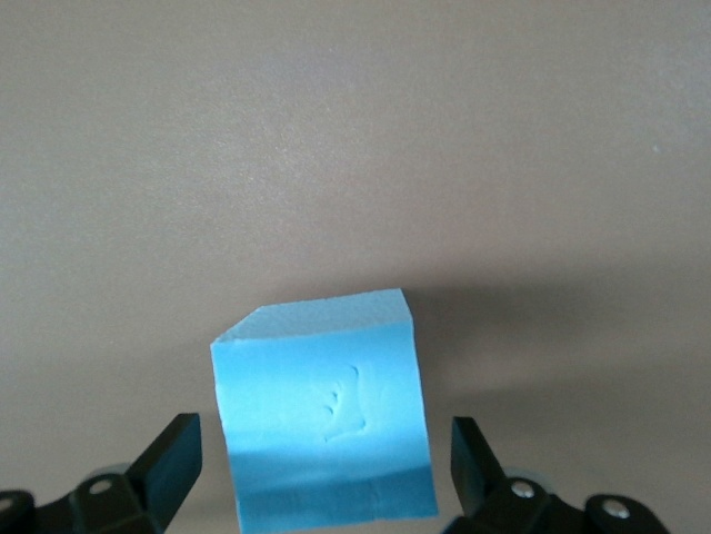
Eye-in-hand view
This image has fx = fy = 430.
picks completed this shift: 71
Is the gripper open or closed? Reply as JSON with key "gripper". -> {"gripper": "open"}
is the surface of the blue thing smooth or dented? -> It has a small dented patch on the face toward the camera.
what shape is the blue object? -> roughly a cube
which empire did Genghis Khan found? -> the Mongol Empire
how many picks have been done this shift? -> 71 picks have been completed this shift.
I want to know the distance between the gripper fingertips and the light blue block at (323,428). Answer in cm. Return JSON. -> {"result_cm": 5.1}
